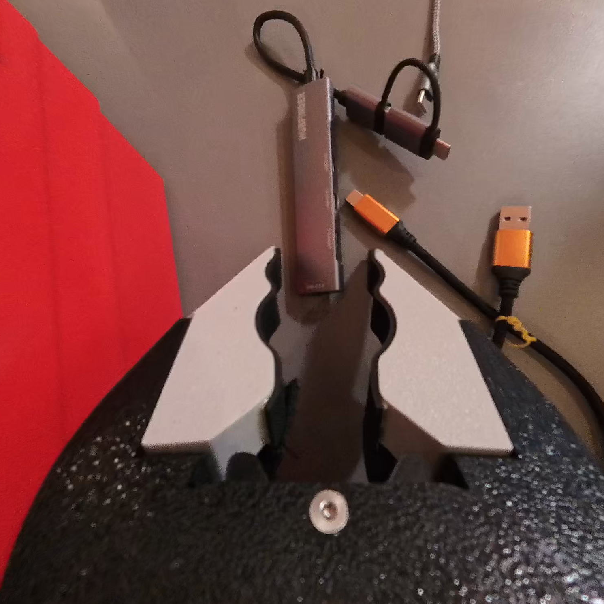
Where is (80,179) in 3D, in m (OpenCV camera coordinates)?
(-0.069, -0.039, 0.105)

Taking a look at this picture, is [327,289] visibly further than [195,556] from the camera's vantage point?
Yes

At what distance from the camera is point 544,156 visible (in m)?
0.142

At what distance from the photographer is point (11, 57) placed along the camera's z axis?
0.291 ft

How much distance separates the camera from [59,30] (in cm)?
20.9

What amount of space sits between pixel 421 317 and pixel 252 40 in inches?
7.44

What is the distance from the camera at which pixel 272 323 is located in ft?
0.354

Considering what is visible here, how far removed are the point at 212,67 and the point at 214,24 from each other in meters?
0.029

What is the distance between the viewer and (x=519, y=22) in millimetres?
152

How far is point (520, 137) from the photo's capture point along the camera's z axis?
0.475ft

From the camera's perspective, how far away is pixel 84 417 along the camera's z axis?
8.9 centimetres

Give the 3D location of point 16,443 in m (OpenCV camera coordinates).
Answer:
(-0.055, 0.027, 0.069)

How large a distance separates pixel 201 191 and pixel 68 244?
9.2cm

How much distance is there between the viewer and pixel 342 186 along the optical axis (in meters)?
0.159

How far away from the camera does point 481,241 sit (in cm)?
14.3

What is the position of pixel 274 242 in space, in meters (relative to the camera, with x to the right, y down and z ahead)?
(-0.013, -0.031, 0.162)

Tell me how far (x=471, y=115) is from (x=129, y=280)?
0.561ft

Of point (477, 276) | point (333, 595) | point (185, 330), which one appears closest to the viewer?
point (333, 595)

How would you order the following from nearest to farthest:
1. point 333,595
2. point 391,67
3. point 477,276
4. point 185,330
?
point 333,595 < point 185,330 < point 477,276 < point 391,67

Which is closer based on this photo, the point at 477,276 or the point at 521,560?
the point at 521,560

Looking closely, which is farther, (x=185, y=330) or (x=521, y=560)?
(x=185, y=330)

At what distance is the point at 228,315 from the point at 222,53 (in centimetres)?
17.3

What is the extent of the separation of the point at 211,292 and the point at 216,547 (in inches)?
5.00
